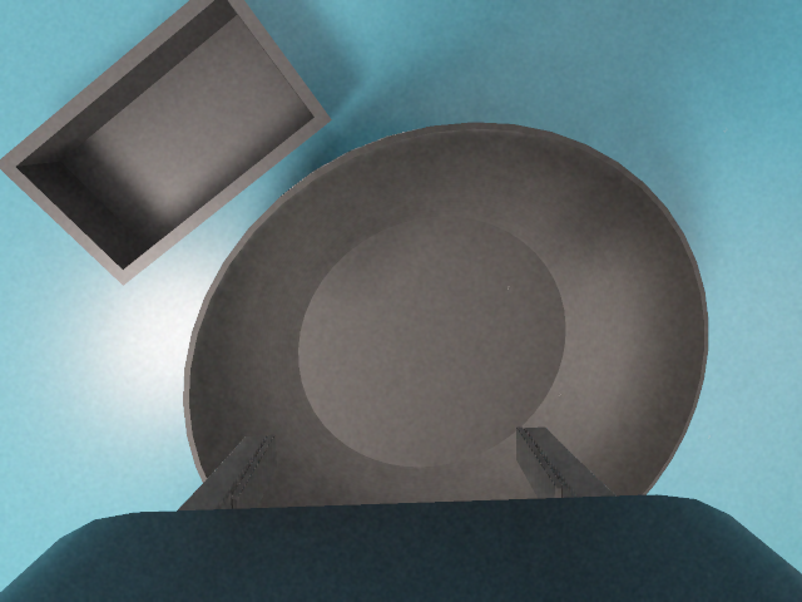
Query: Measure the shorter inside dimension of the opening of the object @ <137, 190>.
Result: ~37 millimeters
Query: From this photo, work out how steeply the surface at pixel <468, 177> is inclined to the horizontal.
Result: ~36°
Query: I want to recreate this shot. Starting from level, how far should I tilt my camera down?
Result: ~69°
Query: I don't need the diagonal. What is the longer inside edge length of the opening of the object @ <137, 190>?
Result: ~73 millimeters
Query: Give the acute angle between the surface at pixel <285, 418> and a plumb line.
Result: ~60°
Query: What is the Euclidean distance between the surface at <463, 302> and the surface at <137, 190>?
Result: ~120 millimeters
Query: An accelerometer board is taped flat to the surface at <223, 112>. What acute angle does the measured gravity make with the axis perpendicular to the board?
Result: ~0°
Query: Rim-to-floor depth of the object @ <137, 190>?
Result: ~25 millimeters
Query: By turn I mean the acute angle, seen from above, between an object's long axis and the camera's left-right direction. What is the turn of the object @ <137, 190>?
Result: ~36°
